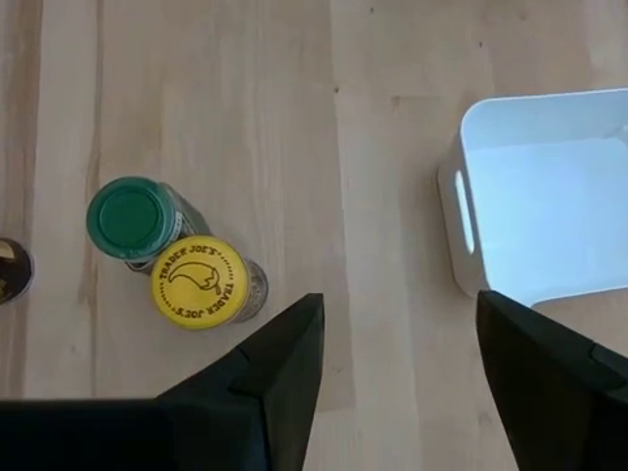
Compute the depth of the surface at 563,363 in camera coordinates. No need to be exact. Answer in a sentence.
Answer:
The distance from the camera to the surface at 563,363 is 0.07 m.
Q: distance between the surface at 463,412 and the surface at 435,100? No need to be exact. Answer in a sentence.
Answer:
The distance separating the surface at 463,412 and the surface at 435,100 is roughly 0.26 m.
Calculate the distance from the surface at 560,22 to the surface at 563,363. No need to be exact. Answer in a sentence.
Answer:
Measured in 3D, the distance from the surface at 560,22 to the surface at 563,363 is 0.42 m.
Of the surface at 463,412 and the surface at 105,200, which one is farther from the camera? Answer in a sentence.
Answer:
Looking at the surface at 105,200 and the surface at 463,412, the one further back is the surface at 463,412.
i need the depth for the surface at 94,22
No need to be exact. Answer in a sentence.
Answer:
The distance from the camera to the surface at 94,22 is 0.37 m.
What depth does the camera see the surface at 575,198 at? No need to be exact. Answer in a sentence.
Answer:
The surface at 575,198 has a depth from the camera of 0.34 m.
